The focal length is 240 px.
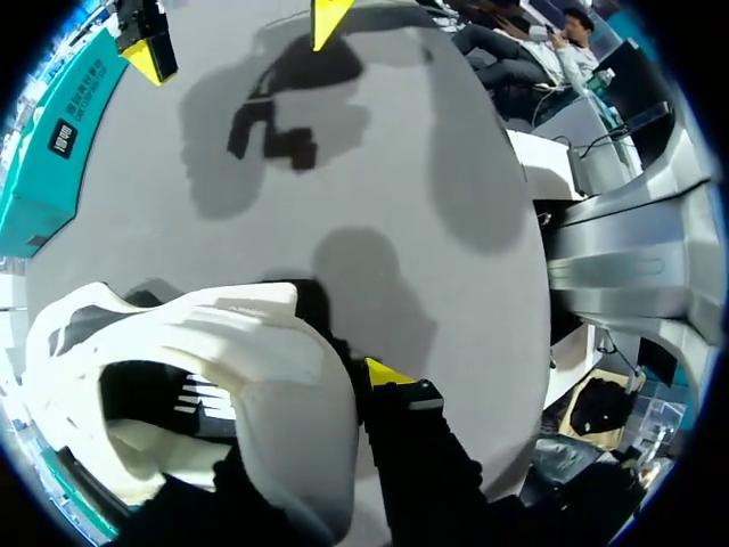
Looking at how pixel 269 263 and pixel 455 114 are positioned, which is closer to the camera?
pixel 269 263

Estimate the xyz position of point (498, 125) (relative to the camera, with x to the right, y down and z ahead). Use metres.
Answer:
(0.182, -0.188, 0.227)

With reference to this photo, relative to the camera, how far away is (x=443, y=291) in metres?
0.207

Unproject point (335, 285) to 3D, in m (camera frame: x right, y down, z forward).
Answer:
(-0.017, 0.010, 0.196)

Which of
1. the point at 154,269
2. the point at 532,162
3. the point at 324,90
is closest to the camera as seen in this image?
the point at 154,269

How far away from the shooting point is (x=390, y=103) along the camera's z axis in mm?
210

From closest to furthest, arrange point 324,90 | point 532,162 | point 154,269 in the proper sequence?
point 154,269
point 324,90
point 532,162

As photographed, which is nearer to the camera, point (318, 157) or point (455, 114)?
point (318, 157)

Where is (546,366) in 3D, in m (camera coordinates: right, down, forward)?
(0.244, 0.121, 0.221)

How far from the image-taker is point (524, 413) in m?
0.215

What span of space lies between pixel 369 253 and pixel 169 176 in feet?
0.730

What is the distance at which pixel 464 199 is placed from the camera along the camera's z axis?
0.214m

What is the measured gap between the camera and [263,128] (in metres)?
0.193

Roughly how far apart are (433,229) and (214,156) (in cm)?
22.2

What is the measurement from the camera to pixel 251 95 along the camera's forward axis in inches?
7.55

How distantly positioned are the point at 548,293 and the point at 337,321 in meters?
0.251

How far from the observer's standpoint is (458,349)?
0.678ft

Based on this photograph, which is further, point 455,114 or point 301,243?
point 455,114

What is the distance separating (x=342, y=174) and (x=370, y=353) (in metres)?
0.157

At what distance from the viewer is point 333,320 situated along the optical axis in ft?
0.638

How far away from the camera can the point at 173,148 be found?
17.9 centimetres

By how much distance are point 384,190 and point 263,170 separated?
111 mm

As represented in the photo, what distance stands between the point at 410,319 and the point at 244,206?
175mm
